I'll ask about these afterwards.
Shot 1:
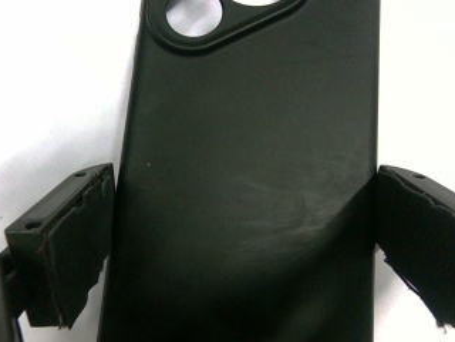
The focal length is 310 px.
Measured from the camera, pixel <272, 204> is 8.8cm away.
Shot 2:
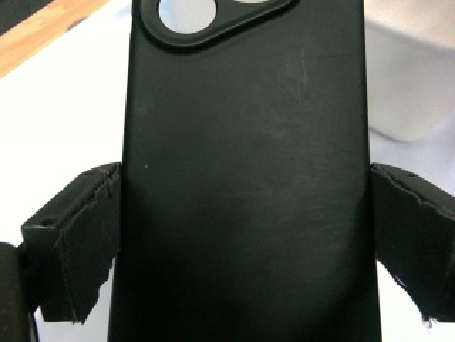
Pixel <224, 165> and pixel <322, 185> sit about 2.8cm from each other.
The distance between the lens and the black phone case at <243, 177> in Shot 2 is 8.9cm.
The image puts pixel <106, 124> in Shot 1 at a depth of 10.0cm.
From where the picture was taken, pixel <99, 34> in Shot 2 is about 33.9cm away.
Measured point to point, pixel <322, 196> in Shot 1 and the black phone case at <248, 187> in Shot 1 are 2.1cm apart.
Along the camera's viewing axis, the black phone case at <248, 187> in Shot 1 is 8.9cm out.
